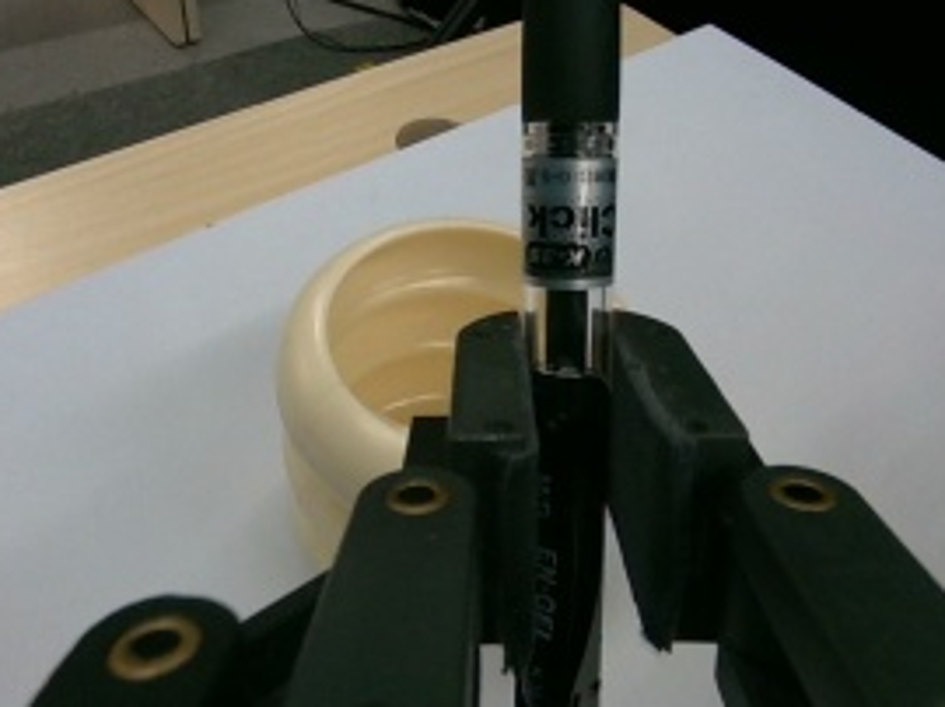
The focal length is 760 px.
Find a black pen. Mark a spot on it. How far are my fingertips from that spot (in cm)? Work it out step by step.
Where the fingertips would meet: pixel (565, 373), depth ≈ 11.4 cm
Black pen: pixel (568, 1), depth ≈ 9.2 cm
Forward = object depth − fingertip depth = 9.2 − 11.4 = -2.2 cm
Right of the fingertips ≈ -0.1 cm
Down from the fingertips ≈ -4.6 cm
Distance = √(forward² + right² + down²) = √((-2.2)² + (-0.1)² + (-4.6)²) = 5.1 cm
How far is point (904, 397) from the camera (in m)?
0.34
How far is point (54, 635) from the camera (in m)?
0.23
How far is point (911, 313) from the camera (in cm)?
38.0
